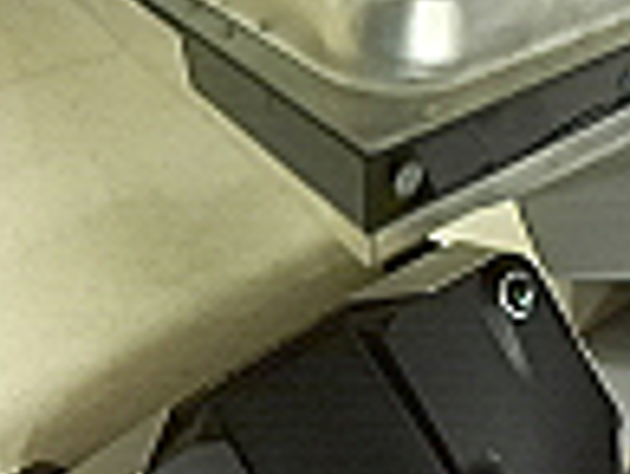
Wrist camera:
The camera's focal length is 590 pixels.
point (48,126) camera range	80 cm
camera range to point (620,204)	85 cm
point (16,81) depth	79 cm
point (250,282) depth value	86 cm
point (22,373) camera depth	75 cm
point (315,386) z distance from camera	63 cm
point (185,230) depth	84 cm
